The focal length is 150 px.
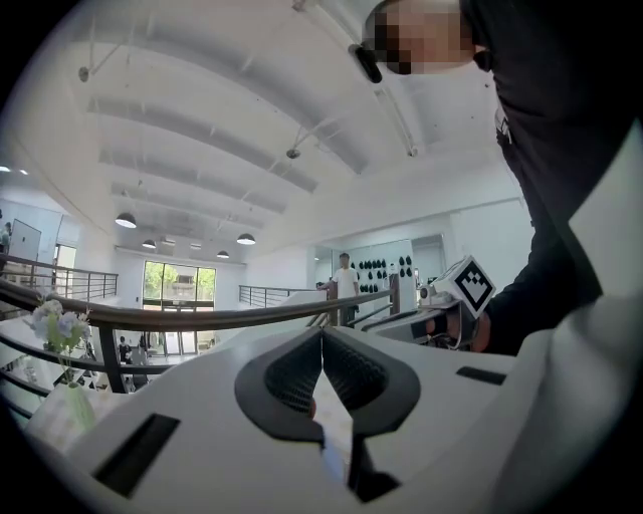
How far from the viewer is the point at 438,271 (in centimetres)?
566.3

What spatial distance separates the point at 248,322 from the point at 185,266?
7.483 metres

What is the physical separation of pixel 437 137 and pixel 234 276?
8.459 m

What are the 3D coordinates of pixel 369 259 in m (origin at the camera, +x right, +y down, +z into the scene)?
(1.617, 0.186, 4.915)

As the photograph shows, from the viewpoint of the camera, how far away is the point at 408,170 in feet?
8.110

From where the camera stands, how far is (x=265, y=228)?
19.171 ft

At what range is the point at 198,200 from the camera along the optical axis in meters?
3.816

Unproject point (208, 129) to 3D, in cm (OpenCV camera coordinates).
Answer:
(-209.6, -234.7, 197.1)

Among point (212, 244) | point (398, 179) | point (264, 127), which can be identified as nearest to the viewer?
point (264, 127)

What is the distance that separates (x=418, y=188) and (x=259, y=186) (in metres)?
3.797

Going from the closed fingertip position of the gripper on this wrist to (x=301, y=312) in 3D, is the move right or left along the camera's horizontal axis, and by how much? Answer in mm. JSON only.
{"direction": "left", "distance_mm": 119}

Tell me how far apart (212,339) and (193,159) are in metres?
7.556

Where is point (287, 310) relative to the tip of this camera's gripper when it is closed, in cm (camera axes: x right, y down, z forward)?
(-18.9, 26.3, 69.6)

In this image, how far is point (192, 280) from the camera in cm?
572.7

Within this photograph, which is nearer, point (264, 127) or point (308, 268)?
point (264, 127)

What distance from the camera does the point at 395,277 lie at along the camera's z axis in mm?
2511

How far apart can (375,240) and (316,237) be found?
190.1 centimetres

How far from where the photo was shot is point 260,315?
0.683 metres

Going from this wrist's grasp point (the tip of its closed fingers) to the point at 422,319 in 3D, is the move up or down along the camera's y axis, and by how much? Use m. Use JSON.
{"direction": "down", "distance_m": 0.031}

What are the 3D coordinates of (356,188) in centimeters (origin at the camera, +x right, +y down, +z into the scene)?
(81.0, -149.7, 325.5)

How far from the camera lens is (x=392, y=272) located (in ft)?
8.569

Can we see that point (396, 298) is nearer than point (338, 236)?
Yes

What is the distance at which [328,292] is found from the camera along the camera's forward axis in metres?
3.417

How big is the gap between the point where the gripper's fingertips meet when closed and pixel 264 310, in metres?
0.707

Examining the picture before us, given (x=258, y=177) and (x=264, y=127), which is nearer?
(x=264, y=127)

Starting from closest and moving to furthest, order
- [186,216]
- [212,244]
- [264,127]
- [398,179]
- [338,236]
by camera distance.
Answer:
[264,127] → [398,179] → [338,236] → [186,216] → [212,244]

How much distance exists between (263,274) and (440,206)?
19.263 ft
